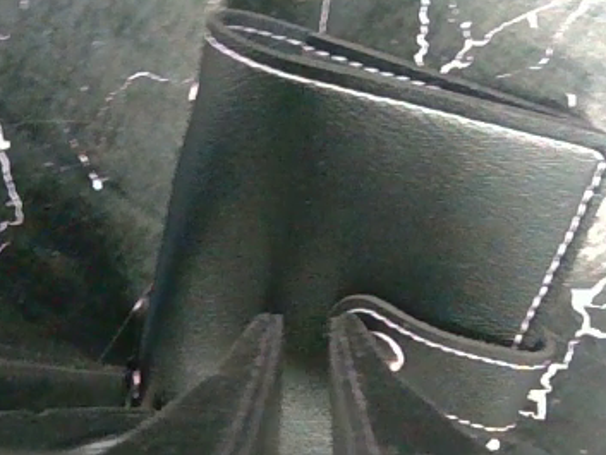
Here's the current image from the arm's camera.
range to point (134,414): 15.8 cm
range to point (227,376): 10.8 cm
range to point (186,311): 16.0 cm
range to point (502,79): 13.8 cm
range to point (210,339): 16.1 cm
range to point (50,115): 15.5 cm
